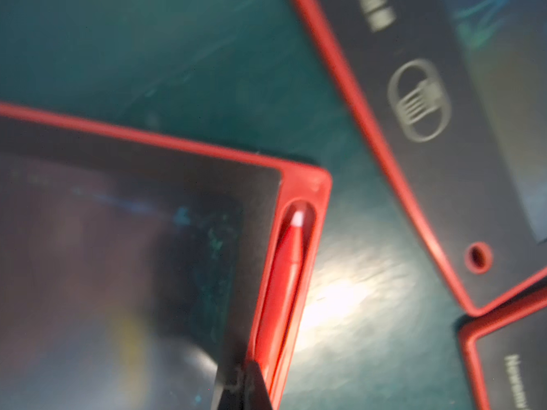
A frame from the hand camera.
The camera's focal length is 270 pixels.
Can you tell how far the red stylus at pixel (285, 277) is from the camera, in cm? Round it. 9 centimeters
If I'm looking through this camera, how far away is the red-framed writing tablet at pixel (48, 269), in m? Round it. 0.08 meters
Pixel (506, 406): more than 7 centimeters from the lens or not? yep
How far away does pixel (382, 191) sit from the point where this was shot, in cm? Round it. 9 centimeters
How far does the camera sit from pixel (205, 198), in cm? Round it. 8 centimeters
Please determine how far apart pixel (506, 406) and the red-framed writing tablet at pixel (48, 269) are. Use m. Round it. 0.17 meters
